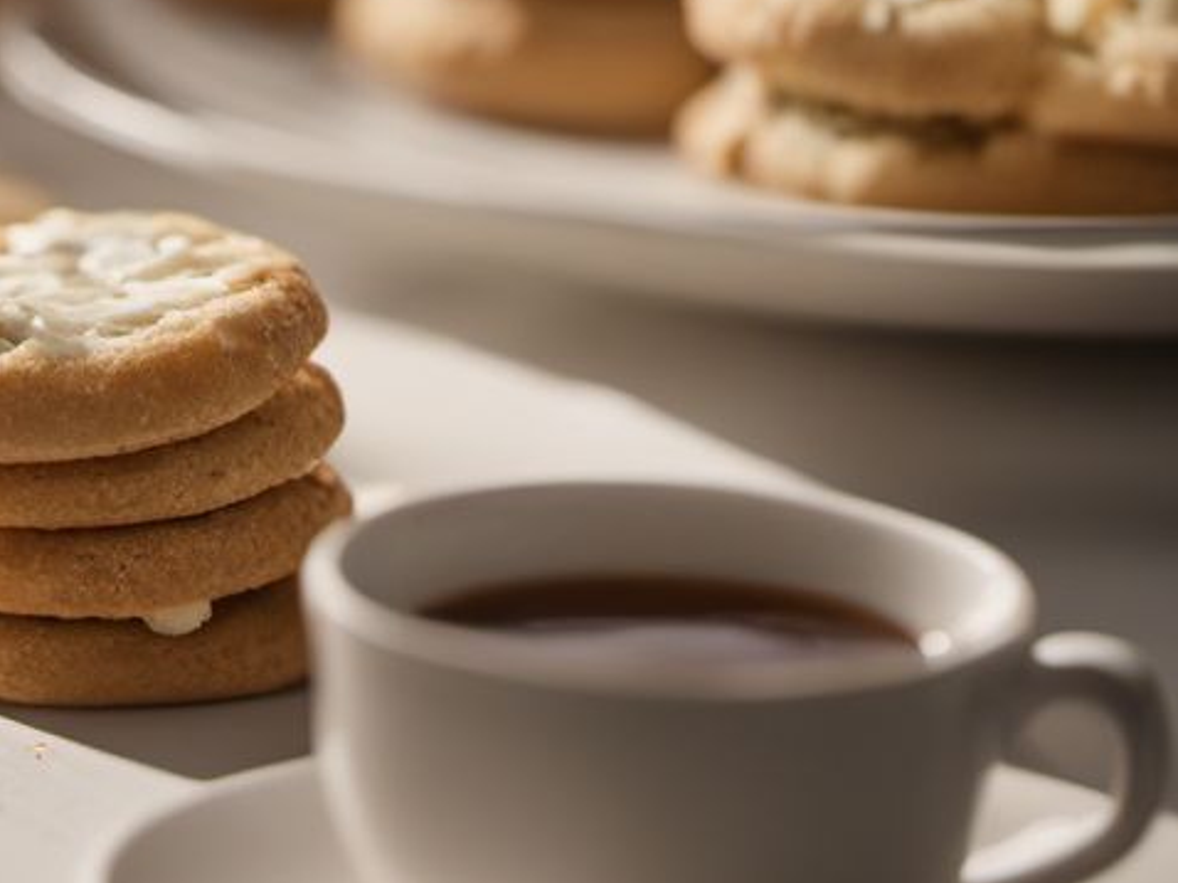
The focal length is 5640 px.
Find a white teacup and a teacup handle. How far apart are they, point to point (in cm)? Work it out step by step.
White teacup: at (691, 775), depth: about 64.2 cm
Teacup handle: at (1127, 795), depth: about 66.5 cm
Offset across the image: about 5.5 cm
Depth offset = 66.5 - 64.2 = 2.3 cm
Distance = sqrt(offset across the image^2 + depth offset^2) = sqrt(5.5^2 + 2.3^2) = 6.0 cm
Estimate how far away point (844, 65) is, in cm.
91.6
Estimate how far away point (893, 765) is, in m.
0.645
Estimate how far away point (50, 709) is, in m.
0.787
